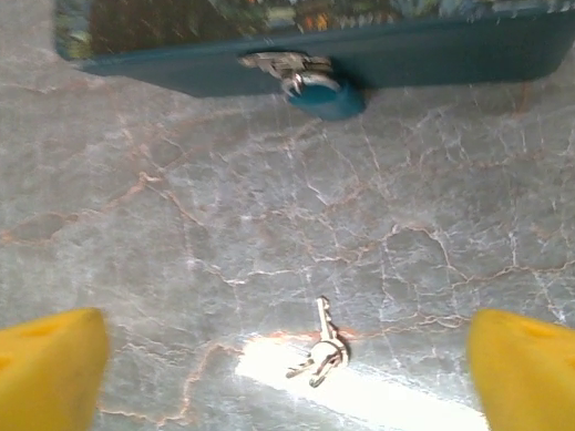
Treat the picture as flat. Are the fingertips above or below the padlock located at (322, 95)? below
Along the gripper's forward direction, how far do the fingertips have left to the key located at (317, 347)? 6.6 cm
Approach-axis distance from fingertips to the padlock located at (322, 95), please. 8.9 cm
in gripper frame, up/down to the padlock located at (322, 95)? up: 2.5 cm
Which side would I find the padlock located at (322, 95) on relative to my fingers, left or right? right
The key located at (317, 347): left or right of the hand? right
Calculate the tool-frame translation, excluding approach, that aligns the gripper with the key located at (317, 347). right: 1.3 cm, then down: 8.1 cm
